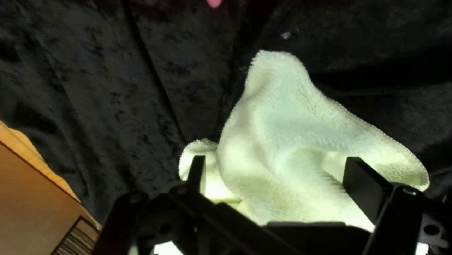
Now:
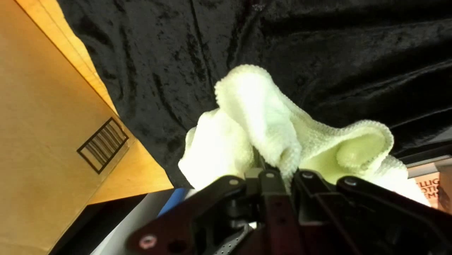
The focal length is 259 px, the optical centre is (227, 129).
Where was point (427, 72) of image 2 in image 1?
out of view
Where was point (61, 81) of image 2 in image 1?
[2, 187]
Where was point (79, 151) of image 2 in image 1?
out of view
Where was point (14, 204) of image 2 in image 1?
out of view
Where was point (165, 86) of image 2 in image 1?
[137, 175]
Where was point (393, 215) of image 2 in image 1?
on the gripper
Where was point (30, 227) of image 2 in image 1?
out of view
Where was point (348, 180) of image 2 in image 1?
on the gripper
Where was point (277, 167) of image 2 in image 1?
moved
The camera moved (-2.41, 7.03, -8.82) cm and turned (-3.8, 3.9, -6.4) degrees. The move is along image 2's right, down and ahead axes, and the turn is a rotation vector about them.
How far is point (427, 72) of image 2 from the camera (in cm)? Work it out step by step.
In image 1: out of view, so can't triangulate
Depth by eye ≈ 25.0 cm
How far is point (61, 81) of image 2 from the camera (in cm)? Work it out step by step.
In image 1: (2, 187)
Lens distortion: small
With the camera's turn undone = (2, 187) rotated by (3.8, -3.9, 6.4) degrees = (-33, 145)
Shift in x = -33 - 61 = -94 px
Pixels from centre = -33 - 227 = -260 px
Depth = (focal length × move right - pixels from centre × move ahead) / shift = (259 × (-2.41) - (-260) × (-8.82)) / (-94) = (-624.19 - 2293.2) / (-94) = -2917.39 / (-94) = 31.0 cm
